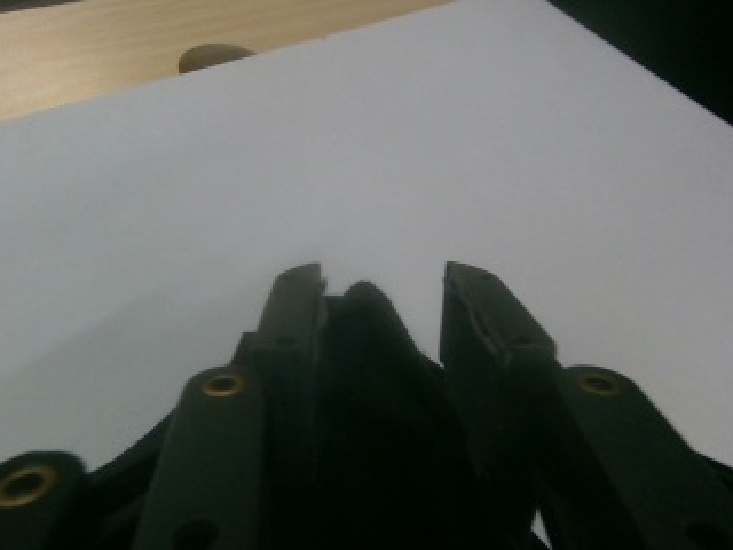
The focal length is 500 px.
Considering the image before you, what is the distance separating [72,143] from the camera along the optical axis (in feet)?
0.580

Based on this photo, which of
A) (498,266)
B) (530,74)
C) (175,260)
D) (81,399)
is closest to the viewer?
(81,399)

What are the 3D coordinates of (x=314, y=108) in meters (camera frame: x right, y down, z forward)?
(-0.024, -0.077, 0.229)

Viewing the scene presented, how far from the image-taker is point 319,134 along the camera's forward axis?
219 mm

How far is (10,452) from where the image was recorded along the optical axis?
0.117 meters

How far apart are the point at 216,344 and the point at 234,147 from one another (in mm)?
89

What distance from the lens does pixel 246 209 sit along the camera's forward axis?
18.3cm

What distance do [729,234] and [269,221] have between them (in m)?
0.233

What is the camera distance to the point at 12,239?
0.149 metres

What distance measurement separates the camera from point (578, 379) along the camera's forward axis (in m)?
0.075

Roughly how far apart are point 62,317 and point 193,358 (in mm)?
40

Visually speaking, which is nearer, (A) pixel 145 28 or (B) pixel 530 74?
(A) pixel 145 28

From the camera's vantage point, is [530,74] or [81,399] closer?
[81,399]

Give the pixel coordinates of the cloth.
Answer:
(365,333)

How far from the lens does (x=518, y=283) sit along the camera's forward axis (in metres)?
0.200

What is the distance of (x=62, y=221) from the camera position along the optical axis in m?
0.158

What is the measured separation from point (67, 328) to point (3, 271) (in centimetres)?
2.9

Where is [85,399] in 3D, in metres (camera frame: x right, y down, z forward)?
(-0.076, 0.034, 0.129)
